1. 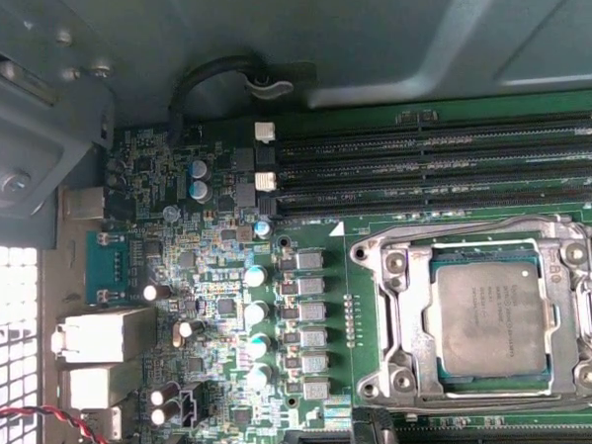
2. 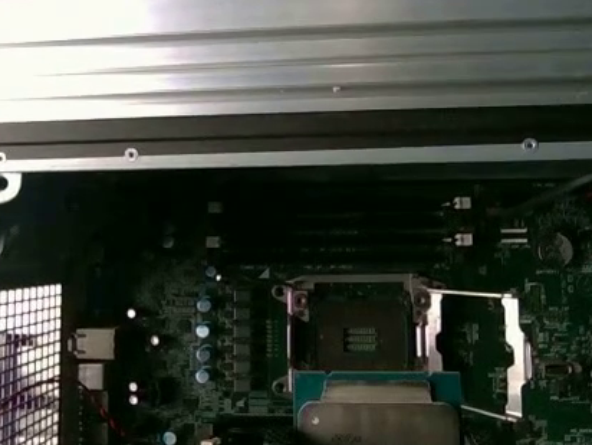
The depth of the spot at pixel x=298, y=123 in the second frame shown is 19.5 cm.
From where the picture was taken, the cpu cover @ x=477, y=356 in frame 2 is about 33.1 cm away.
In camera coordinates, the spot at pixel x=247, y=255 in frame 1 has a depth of 16.9 cm.
